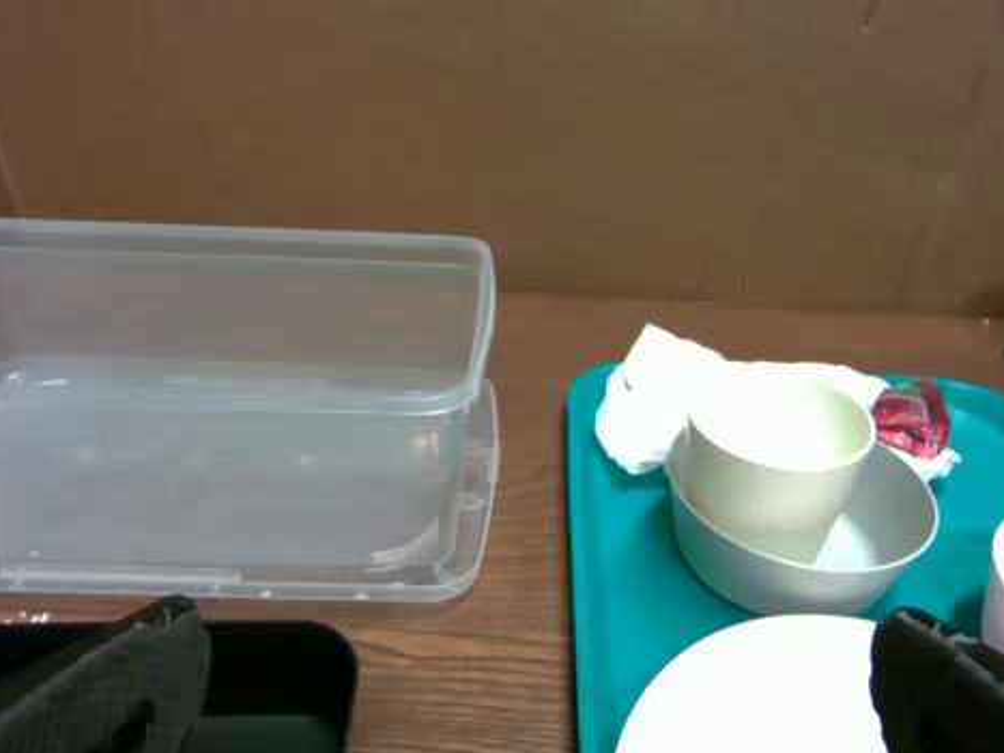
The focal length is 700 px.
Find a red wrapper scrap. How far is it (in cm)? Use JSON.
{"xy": [912, 420], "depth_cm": 40.3}
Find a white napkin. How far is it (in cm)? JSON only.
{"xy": [667, 368], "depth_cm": 44.8}
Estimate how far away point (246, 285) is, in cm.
42.0
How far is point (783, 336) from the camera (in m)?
0.567
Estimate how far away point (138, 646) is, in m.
0.080
